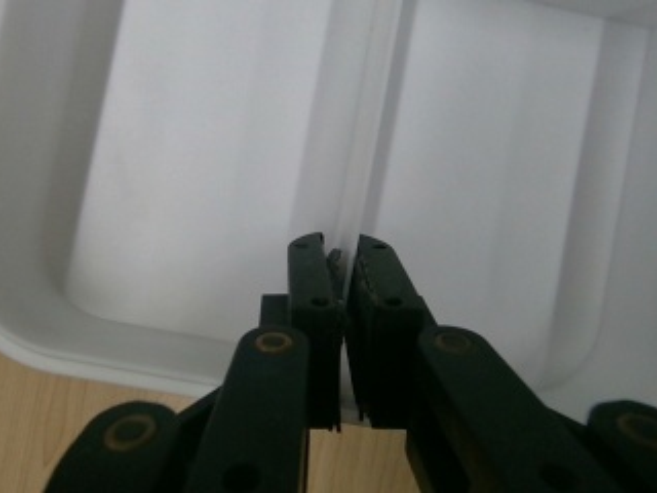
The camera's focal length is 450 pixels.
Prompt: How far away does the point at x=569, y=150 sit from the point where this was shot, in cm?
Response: It's 21.5 cm away.

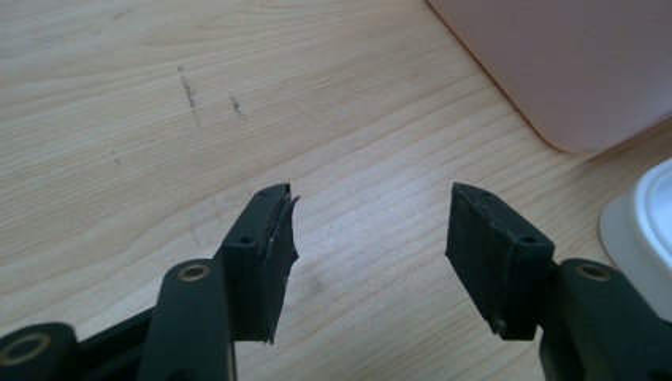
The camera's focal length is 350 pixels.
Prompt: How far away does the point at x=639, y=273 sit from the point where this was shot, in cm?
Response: It's 13.9 cm away.

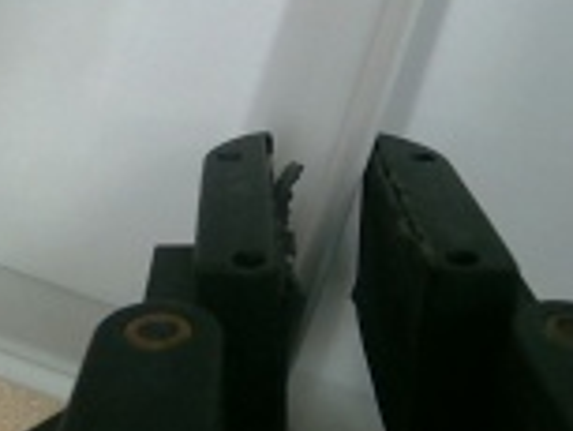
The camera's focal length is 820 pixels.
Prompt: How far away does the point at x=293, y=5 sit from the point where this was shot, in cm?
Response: It's 11.8 cm away.

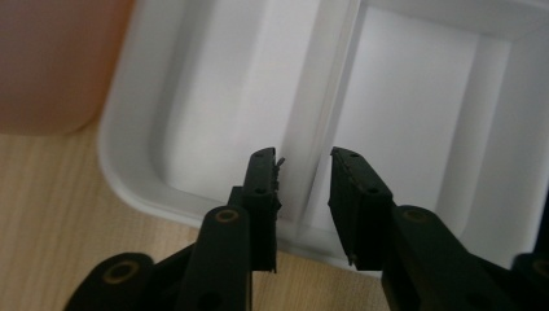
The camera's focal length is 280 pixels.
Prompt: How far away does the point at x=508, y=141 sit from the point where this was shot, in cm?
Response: It's 12.2 cm away.

